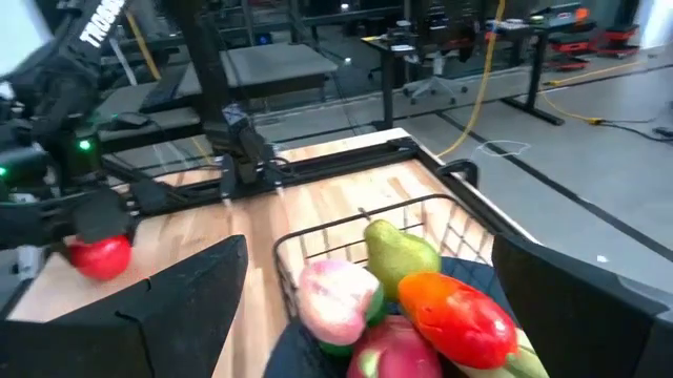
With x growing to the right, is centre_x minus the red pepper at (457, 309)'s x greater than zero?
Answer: no
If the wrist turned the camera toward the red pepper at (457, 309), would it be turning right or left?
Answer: right
